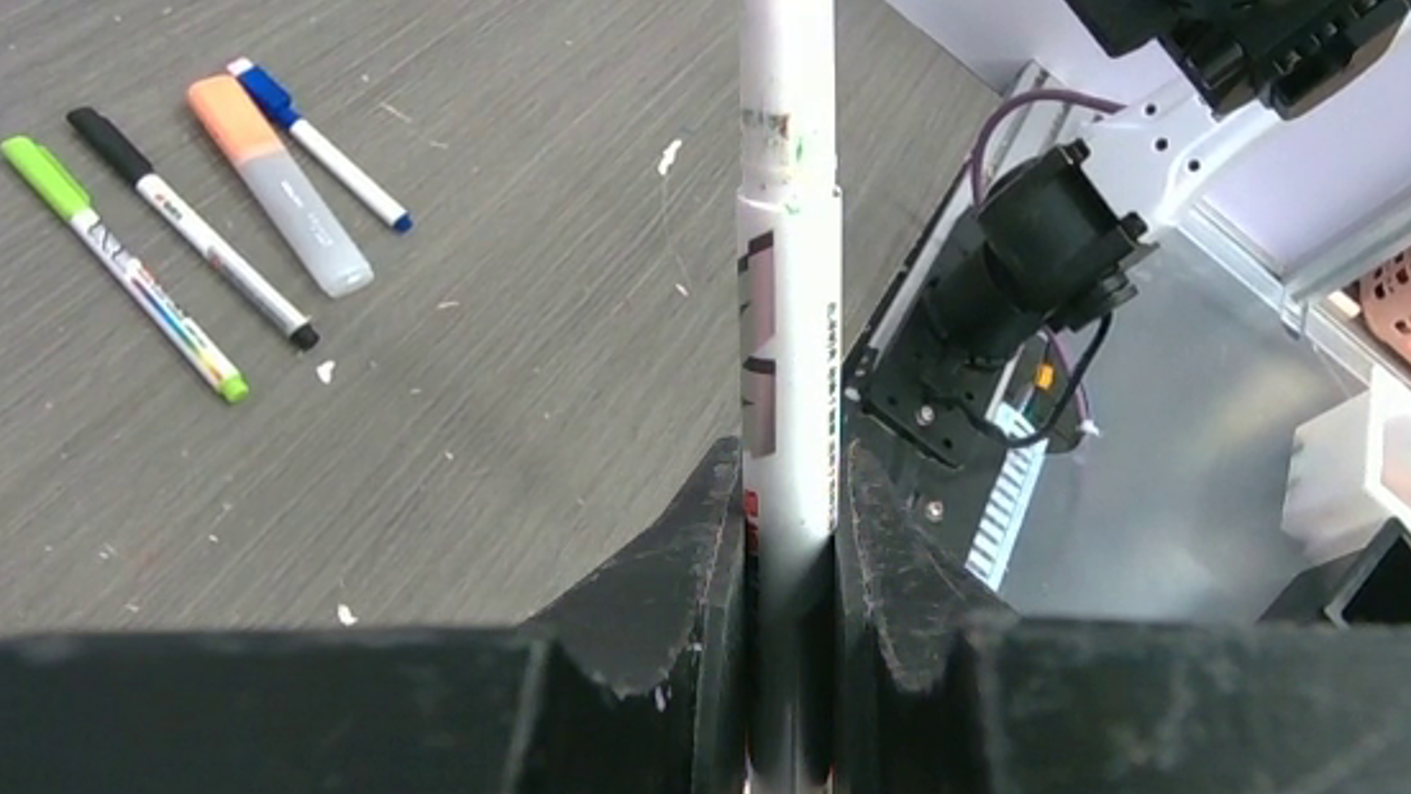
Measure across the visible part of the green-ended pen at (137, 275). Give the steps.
Real size ≈ 14.2 cm
Edge pixels: (14, 139), (245, 396)
Size in pixels = √((245 - 14)² + (396 - 139)²) = 346 px
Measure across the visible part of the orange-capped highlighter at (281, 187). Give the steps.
Real size ≈ 11.9 cm
Edge pixels: (204, 80), (355, 290)
Size in pixels = √((355 - 204)² + (290 - 80)²) = 259 px
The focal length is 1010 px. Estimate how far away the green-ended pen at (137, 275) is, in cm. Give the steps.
Distance = focal length × real size / size in pixels = 1010 × 14.2 / 346 = 41.5 cm
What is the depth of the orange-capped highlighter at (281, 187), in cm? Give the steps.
Distance = focal length × real size / size in pixels = 1010 × 11.9 / 259 = 46.4 cm
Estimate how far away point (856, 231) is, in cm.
63.0
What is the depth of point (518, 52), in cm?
56.7
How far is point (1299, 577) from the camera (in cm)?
64.1
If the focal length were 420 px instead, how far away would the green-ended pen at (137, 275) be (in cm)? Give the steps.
Distance = focal length × real size / size in pixels = 420 × 14.2 / 346 = 17.2 cm
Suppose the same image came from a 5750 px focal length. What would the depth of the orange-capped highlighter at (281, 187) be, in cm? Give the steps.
Distance = focal length × real size / size in pixels = 5750 × 11.9 / 259 = 264.2 cm
